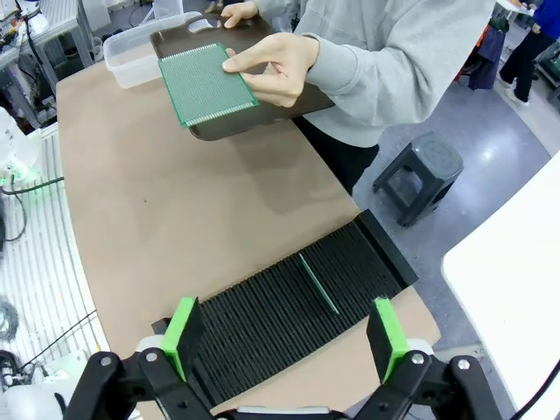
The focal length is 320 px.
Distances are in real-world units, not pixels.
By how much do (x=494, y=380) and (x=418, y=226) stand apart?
0.99m

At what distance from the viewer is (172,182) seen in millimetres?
673

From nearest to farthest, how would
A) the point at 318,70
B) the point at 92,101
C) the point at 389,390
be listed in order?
the point at 389,390, the point at 318,70, the point at 92,101

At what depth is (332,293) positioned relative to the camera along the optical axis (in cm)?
57.8

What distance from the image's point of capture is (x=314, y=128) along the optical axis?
801 millimetres

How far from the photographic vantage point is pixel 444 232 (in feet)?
5.33

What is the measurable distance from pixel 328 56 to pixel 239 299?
43.2cm

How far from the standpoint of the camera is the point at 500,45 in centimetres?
165.8

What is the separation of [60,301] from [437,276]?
1651 millimetres

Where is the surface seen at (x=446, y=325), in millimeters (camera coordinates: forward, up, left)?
(1402, -557, -868)

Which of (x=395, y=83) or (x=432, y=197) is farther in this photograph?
(x=432, y=197)

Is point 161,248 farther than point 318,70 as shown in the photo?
Yes

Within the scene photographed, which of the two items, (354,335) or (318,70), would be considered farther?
(354,335)

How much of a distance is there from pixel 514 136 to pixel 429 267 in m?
1.62

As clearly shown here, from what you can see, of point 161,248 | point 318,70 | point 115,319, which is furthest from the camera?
point 161,248

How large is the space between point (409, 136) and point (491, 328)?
1.61 metres

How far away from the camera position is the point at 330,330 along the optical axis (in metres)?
0.55

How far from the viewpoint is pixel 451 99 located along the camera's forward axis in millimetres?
2137

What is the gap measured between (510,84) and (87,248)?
11.324 feet

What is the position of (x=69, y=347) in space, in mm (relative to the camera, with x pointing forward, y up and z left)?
(604, -322, 520)

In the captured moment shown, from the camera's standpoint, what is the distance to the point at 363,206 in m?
1.66

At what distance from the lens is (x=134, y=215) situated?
632mm

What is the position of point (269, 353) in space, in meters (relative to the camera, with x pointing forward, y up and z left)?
(0.522, -0.240, 0.019)
